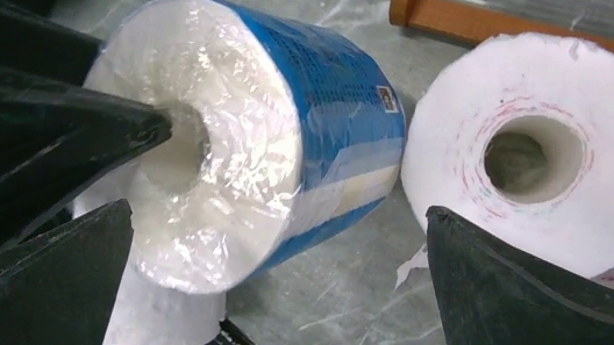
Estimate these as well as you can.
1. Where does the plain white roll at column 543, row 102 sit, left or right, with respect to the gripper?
right
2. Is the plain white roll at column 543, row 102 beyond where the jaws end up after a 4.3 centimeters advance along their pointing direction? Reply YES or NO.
YES
